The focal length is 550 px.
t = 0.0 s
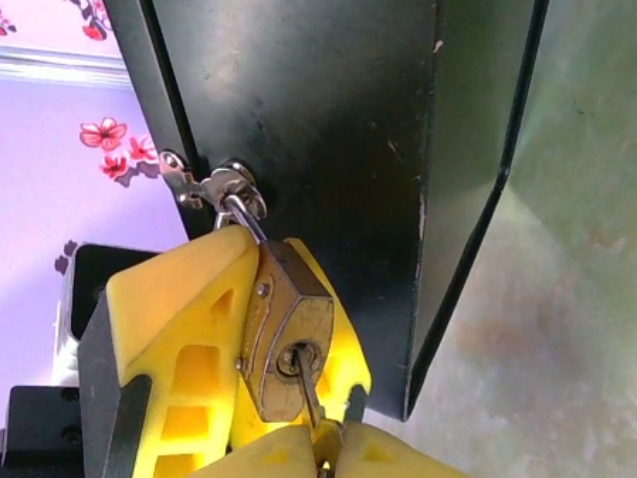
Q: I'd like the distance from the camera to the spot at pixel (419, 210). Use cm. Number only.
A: 14.6
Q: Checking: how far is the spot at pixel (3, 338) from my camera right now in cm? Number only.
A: 73.2
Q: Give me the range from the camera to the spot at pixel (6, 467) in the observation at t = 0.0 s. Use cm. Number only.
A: 14.0
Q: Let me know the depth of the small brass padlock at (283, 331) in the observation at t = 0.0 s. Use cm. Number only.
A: 10.3
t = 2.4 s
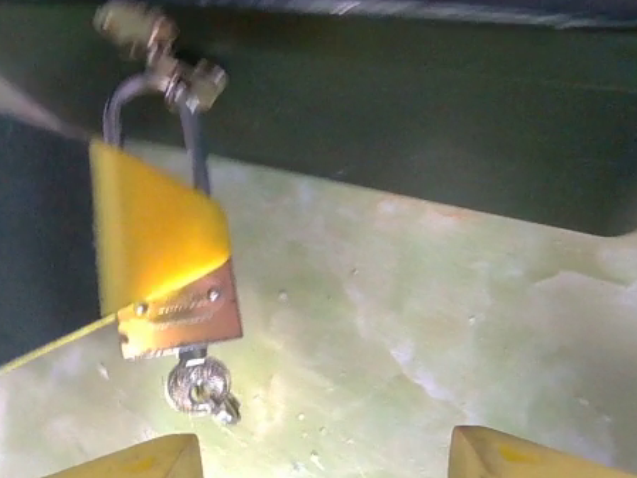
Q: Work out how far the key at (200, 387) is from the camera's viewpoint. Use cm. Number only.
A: 13.4
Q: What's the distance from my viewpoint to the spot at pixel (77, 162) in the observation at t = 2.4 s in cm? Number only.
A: 10.8
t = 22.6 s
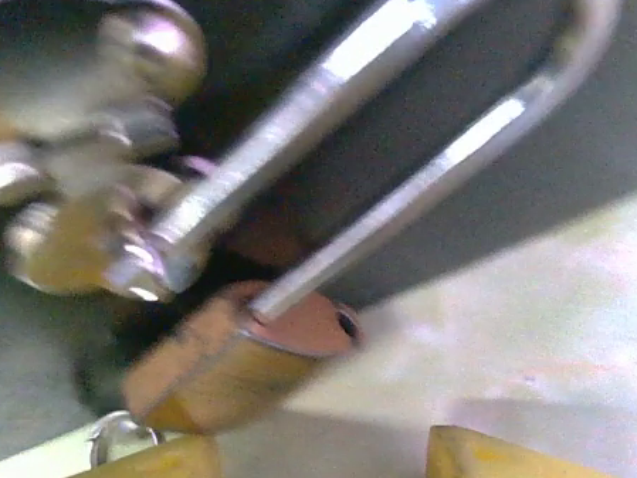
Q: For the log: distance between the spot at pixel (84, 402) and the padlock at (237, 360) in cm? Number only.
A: 3.4
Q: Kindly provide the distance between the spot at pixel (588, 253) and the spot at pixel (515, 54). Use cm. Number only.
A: 6.8
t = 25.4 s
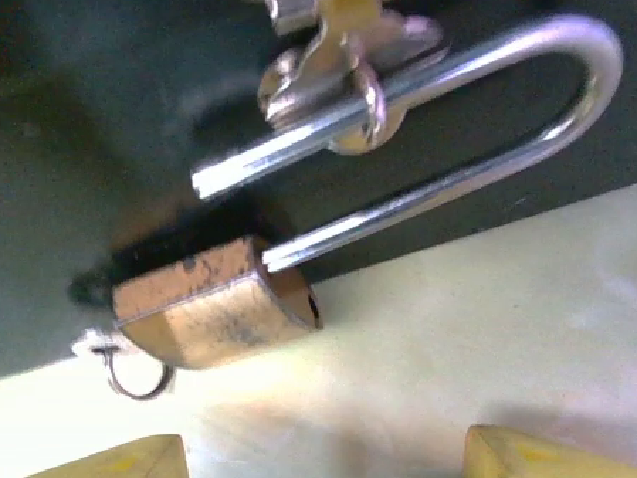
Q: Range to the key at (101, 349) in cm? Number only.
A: 11.3
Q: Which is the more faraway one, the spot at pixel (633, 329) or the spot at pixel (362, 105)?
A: spot at pixel (633, 329)
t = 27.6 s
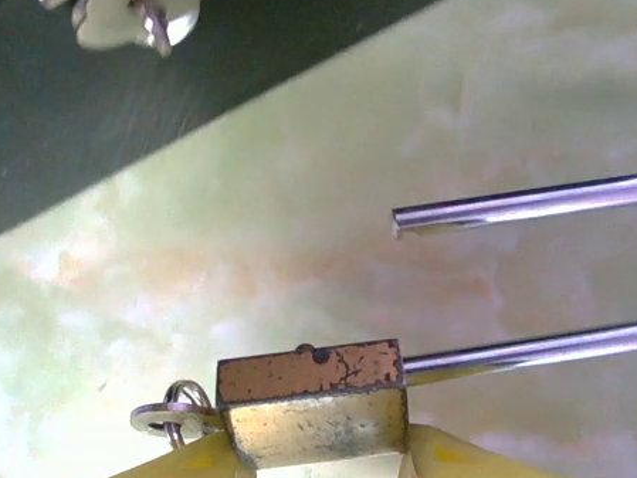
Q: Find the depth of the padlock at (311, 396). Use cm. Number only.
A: 7.8
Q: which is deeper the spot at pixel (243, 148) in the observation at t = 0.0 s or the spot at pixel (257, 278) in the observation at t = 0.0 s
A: spot at pixel (243, 148) in the observation at t = 0.0 s
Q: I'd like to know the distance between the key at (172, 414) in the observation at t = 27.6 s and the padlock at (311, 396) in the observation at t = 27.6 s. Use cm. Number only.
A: 2.8
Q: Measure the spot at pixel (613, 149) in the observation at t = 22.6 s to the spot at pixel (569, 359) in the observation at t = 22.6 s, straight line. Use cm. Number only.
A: 4.1
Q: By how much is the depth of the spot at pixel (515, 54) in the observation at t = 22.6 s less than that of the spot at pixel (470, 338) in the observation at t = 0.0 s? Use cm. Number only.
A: 29.9
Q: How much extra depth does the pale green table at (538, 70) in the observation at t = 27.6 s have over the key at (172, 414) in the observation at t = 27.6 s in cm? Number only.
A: 3.3
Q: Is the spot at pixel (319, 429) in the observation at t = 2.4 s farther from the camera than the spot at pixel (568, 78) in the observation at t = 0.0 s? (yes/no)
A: No.
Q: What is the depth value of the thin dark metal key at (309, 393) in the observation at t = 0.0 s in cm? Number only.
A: 10.3
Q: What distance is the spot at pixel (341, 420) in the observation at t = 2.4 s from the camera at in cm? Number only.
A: 17.4
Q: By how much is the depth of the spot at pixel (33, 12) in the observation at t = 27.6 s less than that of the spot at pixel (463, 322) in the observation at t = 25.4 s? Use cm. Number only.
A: 2.9
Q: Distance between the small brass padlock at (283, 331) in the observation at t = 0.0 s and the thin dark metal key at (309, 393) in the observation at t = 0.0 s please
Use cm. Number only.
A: 1.3
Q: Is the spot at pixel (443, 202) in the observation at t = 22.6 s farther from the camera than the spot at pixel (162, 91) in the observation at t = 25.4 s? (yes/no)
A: Yes.
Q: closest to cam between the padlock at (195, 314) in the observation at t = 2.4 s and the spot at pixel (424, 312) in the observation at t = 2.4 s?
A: padlock at (195, 314) in the observation at t = 2.4 s
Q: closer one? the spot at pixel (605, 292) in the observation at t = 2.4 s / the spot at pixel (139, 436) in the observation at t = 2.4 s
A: spot at pixel (605, 292) in the observation at t = 2.4 s
